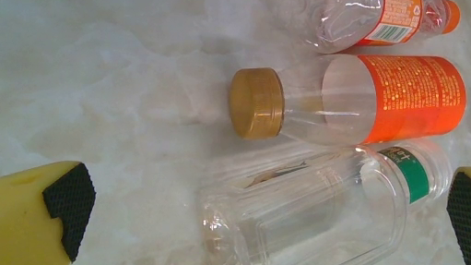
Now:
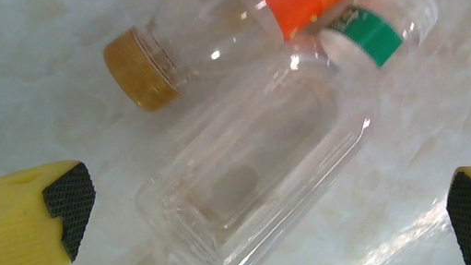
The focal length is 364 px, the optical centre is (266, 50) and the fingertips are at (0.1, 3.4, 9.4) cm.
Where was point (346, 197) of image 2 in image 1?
out of view
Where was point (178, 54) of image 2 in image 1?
[287, 108]
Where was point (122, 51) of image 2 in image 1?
[263, 80]
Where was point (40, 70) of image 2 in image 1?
[160, 46]
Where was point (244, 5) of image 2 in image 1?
[359, 106]
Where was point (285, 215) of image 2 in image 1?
out of view
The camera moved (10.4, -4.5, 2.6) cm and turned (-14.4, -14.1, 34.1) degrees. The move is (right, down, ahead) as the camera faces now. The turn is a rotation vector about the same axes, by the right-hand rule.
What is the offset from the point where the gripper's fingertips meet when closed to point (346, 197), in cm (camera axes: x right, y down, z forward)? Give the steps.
In image 1: out of view, so can't triangulate
Depth ≈ 19.8 cm
Right of the camera = (x - centre x) * depth / focal length = (346 - 266) * 19.8 / 364 = 4.4 cm
Down from the camera = (y - centre y) * depth / focal length = (197 - 50) * 19.8 / 364 = 8.0 cm
Offset = (right, down, depth) - fingertips = (4.4, 8.0, 19.8) - (0.1, 3.4, 9.4) = (4.3, 4.6, 10.4) cm
If I closed now, would that point be between the fingertips? no
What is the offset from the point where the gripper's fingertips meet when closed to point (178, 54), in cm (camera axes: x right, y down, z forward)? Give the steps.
In image 1: (287, 108)
Lens distortion: small
Without the rotation = (287, 108) rotated by (14.4, 14.1, -34.1) degrees = (379, -29)
Parallax in x = 379 - 178 = 201 px
Pixels from centre = 379 - 266 = 113 px
Depth = (focal length * move right - pixels from centre * move ahead) / parallax = (364 * 10.4 - 113 * 2.6) / 201 = (3785.6 - 293.8) / 201 = 3491.8 / 201 = 17.4 cm
Right of the camera = (x - centre x) * depth / focal length = (178 - 266) * 17.4 / 364 = -4.2 cm
Down from the camera = (y - centre y) * depth / focal length = (54 - 50) * 17.4 / 364 = 0.2 cm
Offset = (right, down, depth) - fingertips = (-4.2, 0.2, 17.4) - (0.1, 3.4, 9.4) = (-4.3, -3.2, 8.0) cm
If I closed now, would that point be between the fingertips? no
